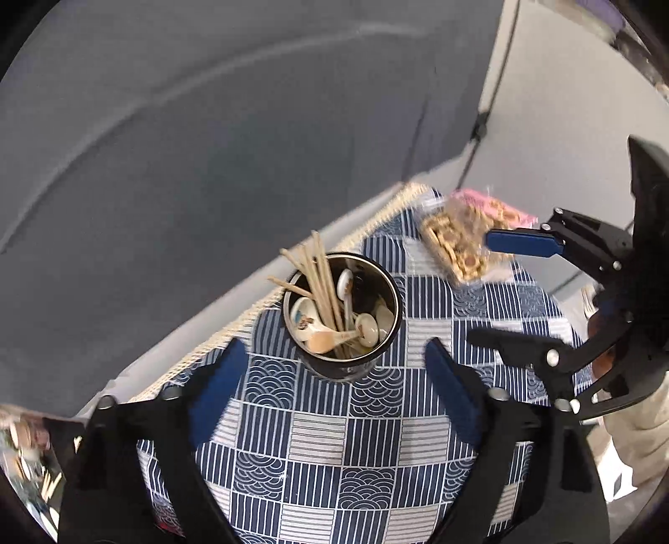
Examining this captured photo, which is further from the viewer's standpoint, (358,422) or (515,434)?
(358,422)

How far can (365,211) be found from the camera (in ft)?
1.56

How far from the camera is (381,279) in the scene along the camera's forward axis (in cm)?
23.9

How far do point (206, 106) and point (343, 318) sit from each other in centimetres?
25.0

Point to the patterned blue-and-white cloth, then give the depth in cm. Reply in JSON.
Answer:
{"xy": [318, 444], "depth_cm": 29.2}

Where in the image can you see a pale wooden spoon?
(324, 341)

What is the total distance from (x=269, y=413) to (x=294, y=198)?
301mm

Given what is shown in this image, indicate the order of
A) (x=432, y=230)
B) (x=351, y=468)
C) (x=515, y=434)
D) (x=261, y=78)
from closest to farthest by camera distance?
(x=515, y=434)
(x=261, y=78)
(x=351, y=468)
(x=432, y=230)

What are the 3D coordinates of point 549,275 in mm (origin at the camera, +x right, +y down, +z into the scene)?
(648, 11, 574)

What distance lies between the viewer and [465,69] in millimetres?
320

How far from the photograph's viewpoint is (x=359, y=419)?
307 millimetres

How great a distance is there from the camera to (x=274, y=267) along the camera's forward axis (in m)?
0.42

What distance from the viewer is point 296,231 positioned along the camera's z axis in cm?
39.6

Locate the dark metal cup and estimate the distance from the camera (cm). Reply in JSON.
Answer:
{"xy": [379, 289], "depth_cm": 24.8}

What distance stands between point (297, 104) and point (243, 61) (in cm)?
8.1

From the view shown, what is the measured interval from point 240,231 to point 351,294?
0.17 meters

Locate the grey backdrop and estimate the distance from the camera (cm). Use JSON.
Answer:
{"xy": [209, 147], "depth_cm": 20.4}

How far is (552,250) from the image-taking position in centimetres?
12.3

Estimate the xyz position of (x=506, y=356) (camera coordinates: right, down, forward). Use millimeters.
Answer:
(87, 42, 103)

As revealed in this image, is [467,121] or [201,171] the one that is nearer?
[201,171]

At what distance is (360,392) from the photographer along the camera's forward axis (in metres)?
0.33
